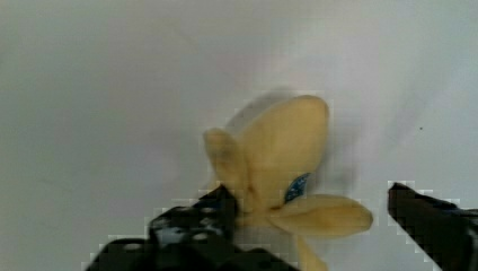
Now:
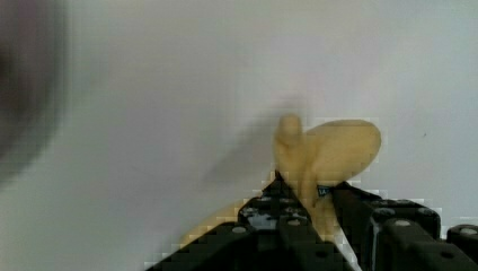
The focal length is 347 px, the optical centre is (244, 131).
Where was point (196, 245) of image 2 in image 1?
on the gripper
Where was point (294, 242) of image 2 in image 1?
on the gripper
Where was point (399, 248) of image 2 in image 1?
on the gripper
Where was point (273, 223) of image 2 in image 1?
on the gripper
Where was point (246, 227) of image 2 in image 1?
on the gripper
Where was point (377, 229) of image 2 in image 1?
on the gripper
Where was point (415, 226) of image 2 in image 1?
on the gripper
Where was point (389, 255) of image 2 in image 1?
on the gripper
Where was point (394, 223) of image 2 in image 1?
on the gripper
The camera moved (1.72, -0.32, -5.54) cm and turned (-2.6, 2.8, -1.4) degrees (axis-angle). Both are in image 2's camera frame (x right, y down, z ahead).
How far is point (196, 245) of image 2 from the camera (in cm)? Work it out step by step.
In image 1: it moves with the camera, so can't triangulate
Depth by eye ≈ 9.7 cm
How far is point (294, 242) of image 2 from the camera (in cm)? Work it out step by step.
In image 1: it moves with the camera, so can't triangulate
Depth by eye ≈ 9.3 cm
